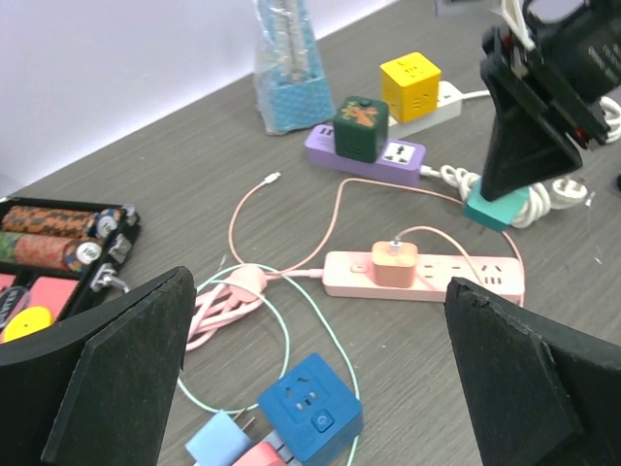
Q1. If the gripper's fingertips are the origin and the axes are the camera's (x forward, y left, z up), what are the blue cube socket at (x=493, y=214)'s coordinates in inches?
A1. (8.1, -5.6, 1.4)

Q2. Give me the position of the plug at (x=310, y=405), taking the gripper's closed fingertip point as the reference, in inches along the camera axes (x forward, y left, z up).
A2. (6.2, 0.4, -4.2)

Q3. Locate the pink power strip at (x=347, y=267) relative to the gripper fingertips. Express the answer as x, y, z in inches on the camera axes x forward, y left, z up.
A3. (11.8, -0.9, -0.7)

